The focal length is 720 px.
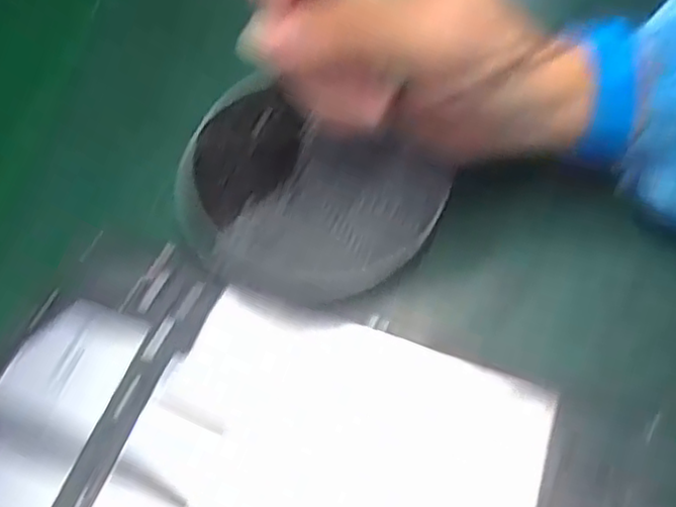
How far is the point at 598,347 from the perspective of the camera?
0.334 m

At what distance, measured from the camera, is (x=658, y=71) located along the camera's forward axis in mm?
280

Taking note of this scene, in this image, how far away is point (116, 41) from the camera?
2.046 ft

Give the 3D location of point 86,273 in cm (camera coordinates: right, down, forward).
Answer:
(-24.2, 1.9, 68.9)

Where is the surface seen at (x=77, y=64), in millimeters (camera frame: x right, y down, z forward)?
(-232, -169, 636)

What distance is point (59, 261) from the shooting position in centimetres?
68.4

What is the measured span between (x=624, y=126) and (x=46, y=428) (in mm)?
246

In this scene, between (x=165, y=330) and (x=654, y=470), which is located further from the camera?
(x=654, y=470)

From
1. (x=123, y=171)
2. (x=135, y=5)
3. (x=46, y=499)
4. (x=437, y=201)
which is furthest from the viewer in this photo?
(x=123, y=171)

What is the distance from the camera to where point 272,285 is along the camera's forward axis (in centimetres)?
29.1

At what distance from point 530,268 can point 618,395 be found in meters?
0.070

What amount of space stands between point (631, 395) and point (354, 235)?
5.79 inches

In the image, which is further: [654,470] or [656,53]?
[654,470]

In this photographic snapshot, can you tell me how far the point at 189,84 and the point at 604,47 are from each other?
43.7cm

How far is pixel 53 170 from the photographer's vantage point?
0.673m

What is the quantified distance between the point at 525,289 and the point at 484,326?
0.026 m

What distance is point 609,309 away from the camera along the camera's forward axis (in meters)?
0.332

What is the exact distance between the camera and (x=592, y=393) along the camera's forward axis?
334mm

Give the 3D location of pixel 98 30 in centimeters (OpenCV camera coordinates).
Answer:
(-20.7, -19.3, 62.0)

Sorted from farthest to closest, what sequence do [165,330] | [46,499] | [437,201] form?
[437,201]
[165,330]
[46,499]

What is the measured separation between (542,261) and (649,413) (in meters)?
0.083

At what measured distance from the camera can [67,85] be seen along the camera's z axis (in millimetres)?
647
